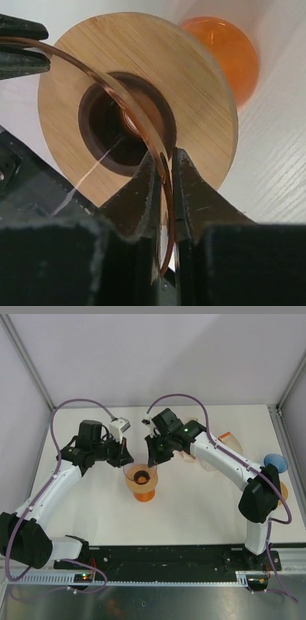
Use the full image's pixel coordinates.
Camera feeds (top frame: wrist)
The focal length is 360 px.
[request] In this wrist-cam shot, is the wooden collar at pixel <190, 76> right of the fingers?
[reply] yep
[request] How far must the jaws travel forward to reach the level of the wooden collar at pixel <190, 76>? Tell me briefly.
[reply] The axial distance from the jaws to the wooden collar at pixel <190, 76> is 4.5 centimetres.
